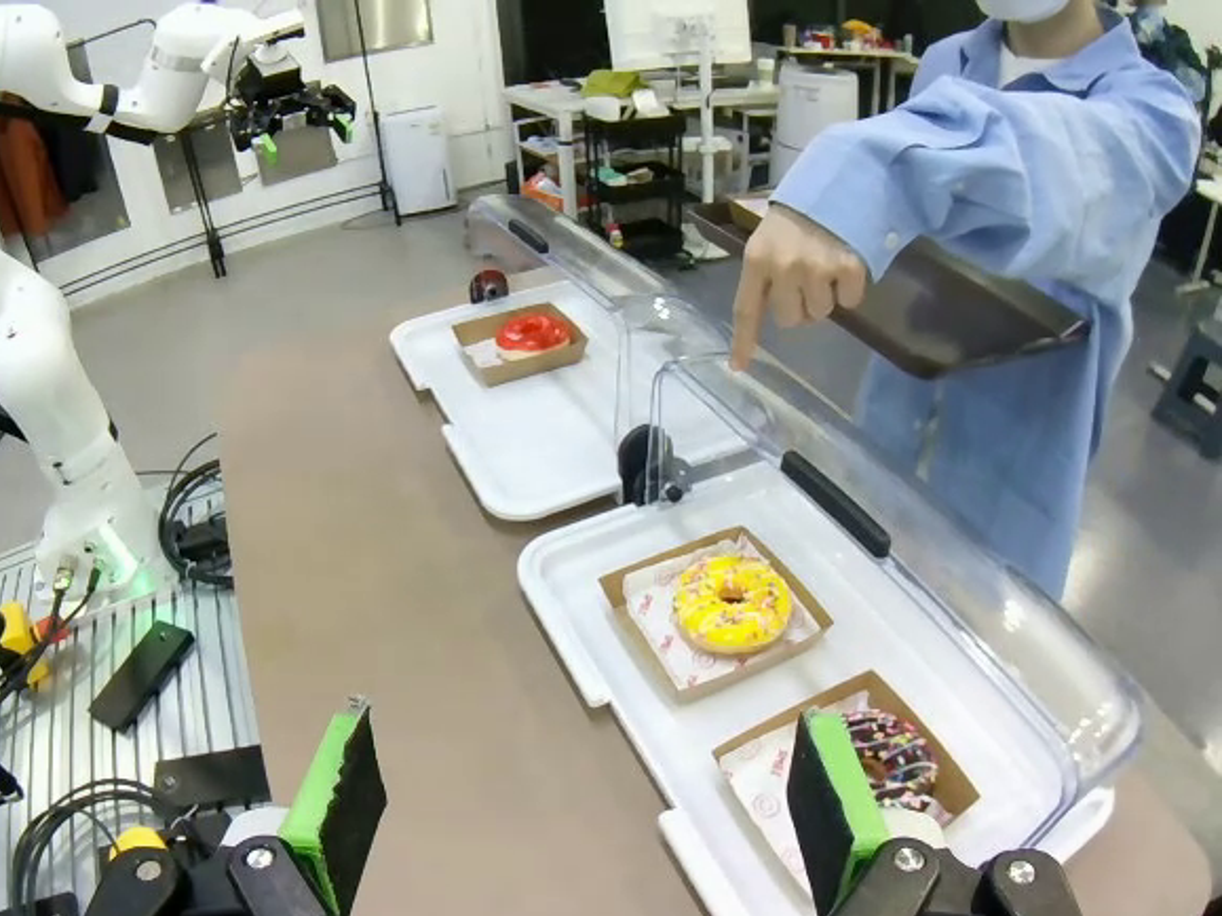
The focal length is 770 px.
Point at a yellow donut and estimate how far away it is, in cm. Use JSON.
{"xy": [731, 602], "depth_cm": 60.4}
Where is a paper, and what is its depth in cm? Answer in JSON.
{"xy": [646, 589], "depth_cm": 62.9}
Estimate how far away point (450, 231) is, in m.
3.91
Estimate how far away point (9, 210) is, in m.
3.17
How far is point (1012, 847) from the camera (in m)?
0.41
